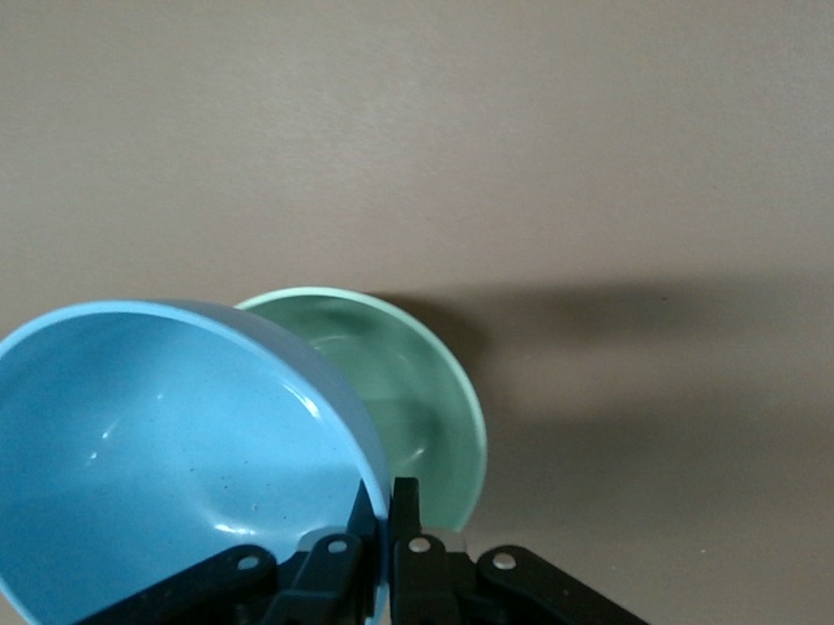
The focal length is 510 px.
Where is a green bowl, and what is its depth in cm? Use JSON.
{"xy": [411, 392], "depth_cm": 24.2}
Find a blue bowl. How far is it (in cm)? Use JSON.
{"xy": [171, 444], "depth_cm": 18.1}
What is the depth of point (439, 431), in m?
0.234
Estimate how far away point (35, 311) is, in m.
0.273
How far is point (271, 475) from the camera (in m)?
0.185
